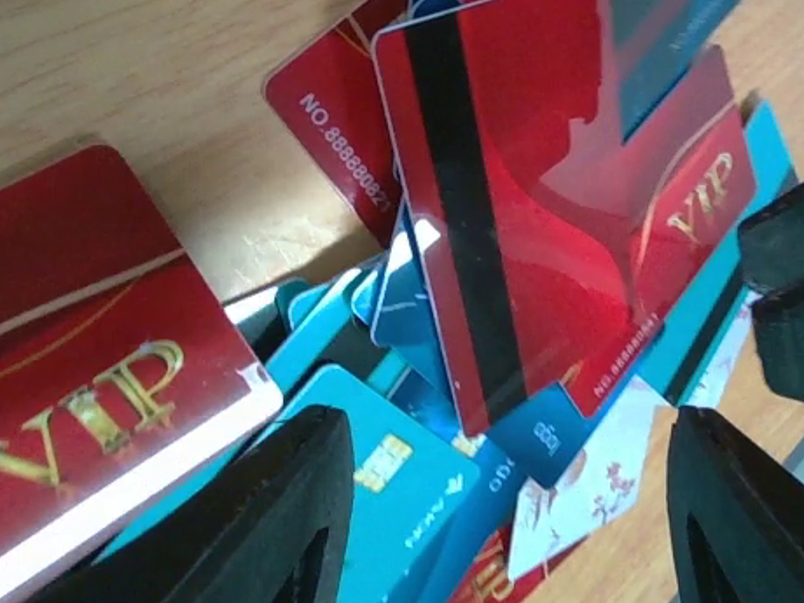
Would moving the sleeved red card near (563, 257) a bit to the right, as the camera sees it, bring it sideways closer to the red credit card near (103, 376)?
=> no
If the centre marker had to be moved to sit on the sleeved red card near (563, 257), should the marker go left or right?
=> right
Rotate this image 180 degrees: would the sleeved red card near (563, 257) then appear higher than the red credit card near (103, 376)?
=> no
